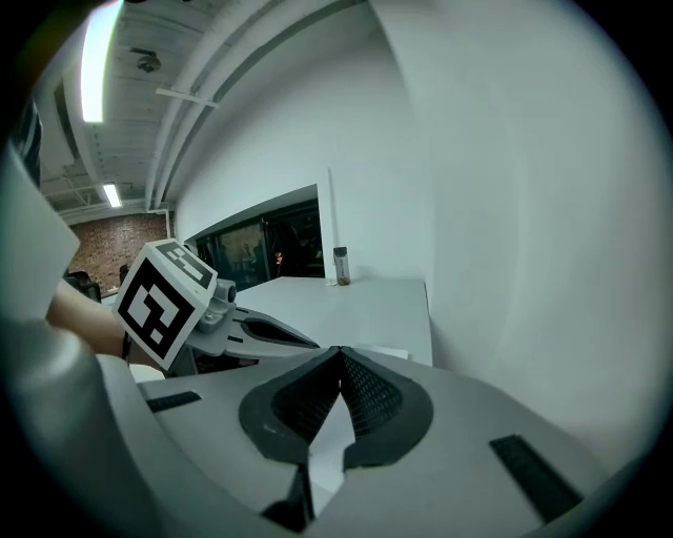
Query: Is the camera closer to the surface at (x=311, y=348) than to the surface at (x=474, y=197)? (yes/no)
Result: Yes
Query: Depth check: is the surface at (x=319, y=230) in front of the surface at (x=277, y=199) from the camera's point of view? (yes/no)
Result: No
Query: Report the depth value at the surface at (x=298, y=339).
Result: It's 0.17 m away.
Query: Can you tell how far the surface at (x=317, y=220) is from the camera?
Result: 1.29 m.
